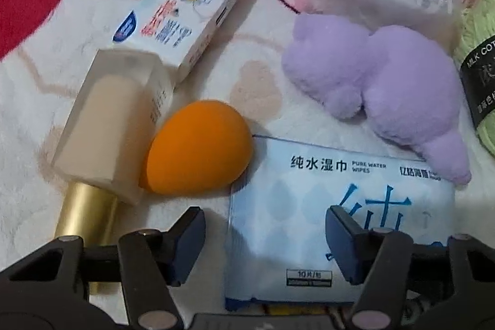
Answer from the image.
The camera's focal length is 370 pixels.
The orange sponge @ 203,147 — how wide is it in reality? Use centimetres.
About 4.1 cm
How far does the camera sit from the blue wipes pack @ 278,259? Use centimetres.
About 14.8 cm
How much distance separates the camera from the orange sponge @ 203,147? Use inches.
About 5.9 in
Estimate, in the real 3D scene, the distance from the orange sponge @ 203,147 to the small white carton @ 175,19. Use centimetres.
About 7.5 cm
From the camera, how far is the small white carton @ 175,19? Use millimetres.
About 180 mm
